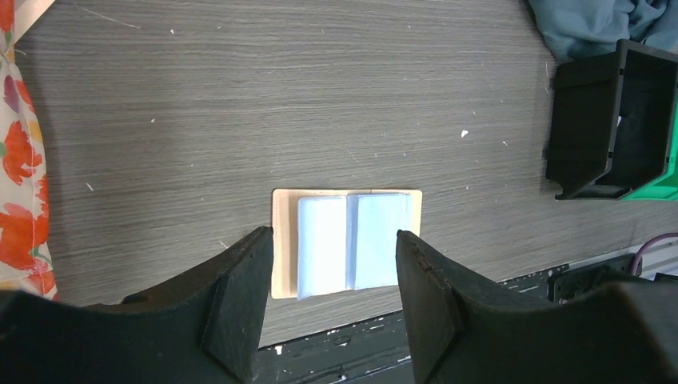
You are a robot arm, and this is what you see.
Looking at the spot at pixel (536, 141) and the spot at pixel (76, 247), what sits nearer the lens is the spot at pixel (76, 247).
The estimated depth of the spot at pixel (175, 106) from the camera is 11 inches.
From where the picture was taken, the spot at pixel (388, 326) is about 15 inches away.
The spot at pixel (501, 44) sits 16 inches from the camera.
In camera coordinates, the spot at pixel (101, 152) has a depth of 10 inches.
